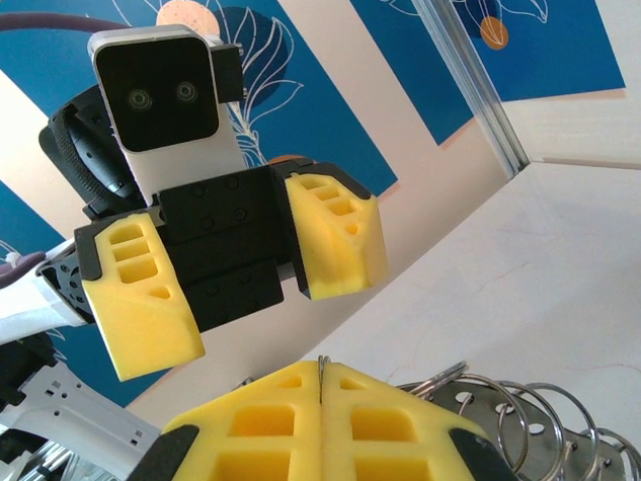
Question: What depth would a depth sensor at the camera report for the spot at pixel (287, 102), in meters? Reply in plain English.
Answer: The depth is 0.712 meters.

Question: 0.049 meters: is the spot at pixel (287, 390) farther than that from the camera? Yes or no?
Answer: Yes

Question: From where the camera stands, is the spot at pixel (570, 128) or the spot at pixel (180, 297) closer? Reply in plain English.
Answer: The closer one is the spot at pixel (180, 297).

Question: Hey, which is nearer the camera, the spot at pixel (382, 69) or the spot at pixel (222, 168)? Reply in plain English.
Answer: The spot at pixel (222, 168) is nearer the lens.

